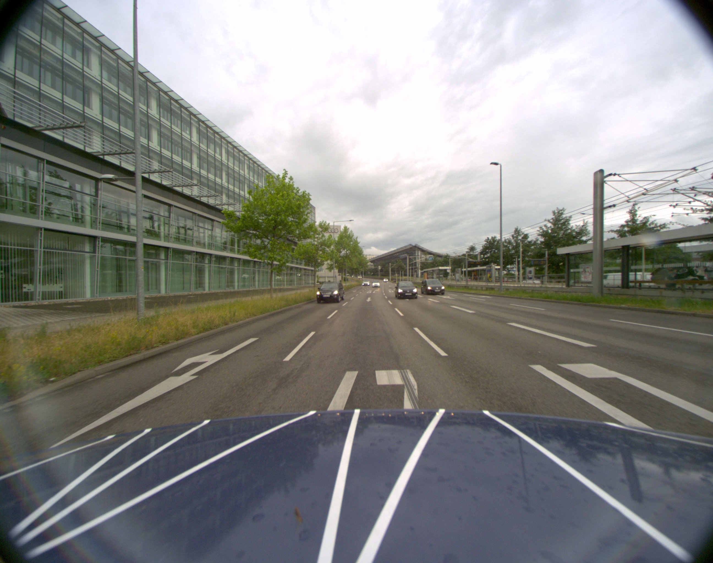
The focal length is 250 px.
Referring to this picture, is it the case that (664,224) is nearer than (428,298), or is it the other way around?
(428,298)

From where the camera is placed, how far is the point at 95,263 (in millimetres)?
15655

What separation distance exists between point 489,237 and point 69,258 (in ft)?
257

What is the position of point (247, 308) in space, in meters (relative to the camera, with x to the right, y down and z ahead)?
(-5.40, 1.16, 12.29)

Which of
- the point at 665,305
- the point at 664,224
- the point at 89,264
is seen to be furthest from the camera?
the point at 664,224

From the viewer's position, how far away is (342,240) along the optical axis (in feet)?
149

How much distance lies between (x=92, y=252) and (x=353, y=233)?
1387 inches

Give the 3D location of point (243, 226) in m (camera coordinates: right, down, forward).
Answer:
(-7.66, -3.89, 16.76)

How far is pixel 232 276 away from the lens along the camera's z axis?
103 ft

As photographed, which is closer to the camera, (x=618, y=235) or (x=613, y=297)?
(x=613, y=297)

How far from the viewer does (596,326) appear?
790cm

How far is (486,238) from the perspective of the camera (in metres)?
70.9

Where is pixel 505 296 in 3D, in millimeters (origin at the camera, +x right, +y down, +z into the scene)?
(11631, 948, 19791)

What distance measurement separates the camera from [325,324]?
33.3ft

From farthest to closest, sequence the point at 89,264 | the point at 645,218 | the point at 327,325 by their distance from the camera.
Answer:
the point at 645,218, the point at 89,264, the point at 327,325

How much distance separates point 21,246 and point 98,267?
3496 mm

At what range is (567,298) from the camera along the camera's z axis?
14.4 meters

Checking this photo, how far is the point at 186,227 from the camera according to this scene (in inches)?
931

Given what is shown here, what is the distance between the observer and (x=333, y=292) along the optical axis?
62.9 ft

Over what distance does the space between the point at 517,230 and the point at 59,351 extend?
2755 inches

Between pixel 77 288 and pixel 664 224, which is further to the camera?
pixel 664 224

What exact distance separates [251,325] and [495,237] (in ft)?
242

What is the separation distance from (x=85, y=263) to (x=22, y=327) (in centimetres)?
877
